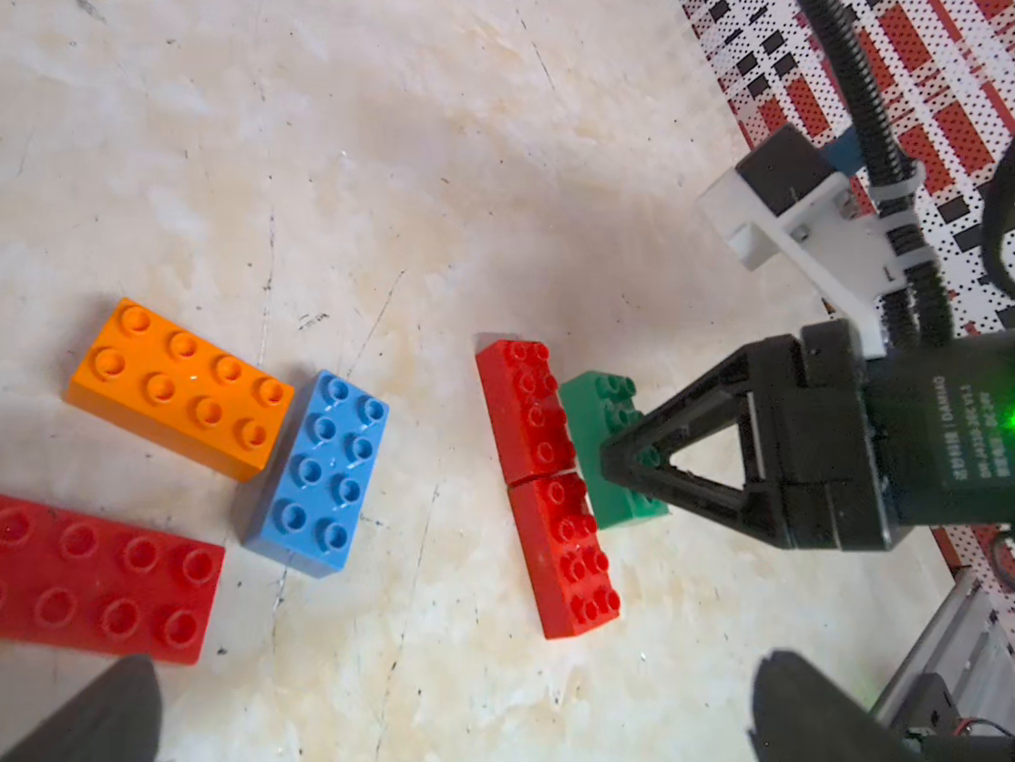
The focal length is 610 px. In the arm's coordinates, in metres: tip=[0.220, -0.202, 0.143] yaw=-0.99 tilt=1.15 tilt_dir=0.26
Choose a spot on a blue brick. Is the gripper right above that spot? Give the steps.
Blue brick: pixel (319, 471)
Spot straight below the gripper: (206, 727)
Error right in the image ≈ 0.016 m
Error up in the image ≈ 0.071 m
Image right, in the arm's axes = (cos(yaw), sin(yaw)) = (cos(-0.99), sin(-0.99)) = (0.549, -0.836)
Image up, in the arm's axes = (-sin(yaw), cos(yaw)) = (0.836, 0.549)
Move = error right × image right + error up × image up = 0.016 × (0.549, -0.836) + 0.071 × (0.836, 0.549) = (0.068, 0.026) m
New position = tip + move = (0.220, -0.202) + (0.068, 0.026) = (0.288, -0.176) m
Distance to move = √(0.068² + 0.026²) = 0.073 m
Lined up (within 0.02 m)? 0.073 ≥ 0.02, so no
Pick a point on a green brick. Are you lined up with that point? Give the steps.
Green brick: pixel (590, 421)
Spot straight below the gripper: (206, 727)
Error right in the image ≈ 0.139 m
Error up in the image ≈ 0.116 m
Image right, in the arm's axes = (cos(yaw), sin(yaw)) = (cos(-0.99), sin(-0.99)) = (0.549, -0.836)
Image up, in the arm's axes = (-sin(yaw), cos(yaw)) = (0.836, 0.549)
Move = error right × image right + error up × image up = 0.139 × (0.549, -0.836) + 0.116 × (0.836, 0.549) = (0.173, -0.053) m
New position = tip + move = (0.220, -0.202) + (0.173, -0.053) = (0.393, -0.255) m
Distance to move = √(0.173² + (-0.053)²) = 0.181 m
Lined up (within 0.02 m)? 0.181 ≥ 0.02, so no
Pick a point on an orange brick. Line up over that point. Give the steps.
Orange brick: pixel (179, 387)
Spot straight below the gripper: (206, 727)
Error right in the image ≈ -0.034 m
Error up in the image ≈ 0.087 m
Image right, in the arm's axes = (cos(yaw), sin(yaw)) = (cos(-0.99), sin(-0.99)) = (0.549, -0.836)
Image up, in the arm's axes = (-sin(yaw), cos(yaw)) = (0.836, 0.549)
Move = error right × image right + error up × image up = -0.034 × (0.549, -0.836) + 0.087 × (0.836, 0.549) = (0.054, 0.076) m
New position = tip + move = (0.220, -0.202) + (0.054, 0.076) = (0.274, -0.126) m
Distance to move = √(0.054² + 0.076²) = 0.093 m
Lined up to begin with (within 0.02 m)? 0.093 ≥ 0.02, so no
